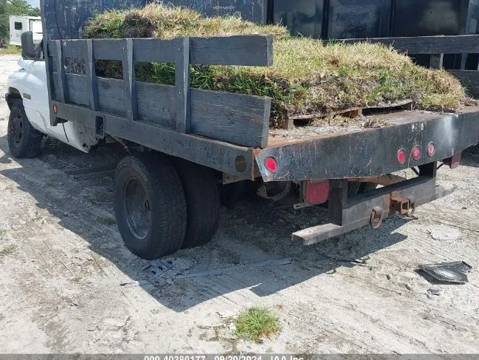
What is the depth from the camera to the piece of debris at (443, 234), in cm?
436.3
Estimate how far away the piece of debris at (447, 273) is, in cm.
365.2
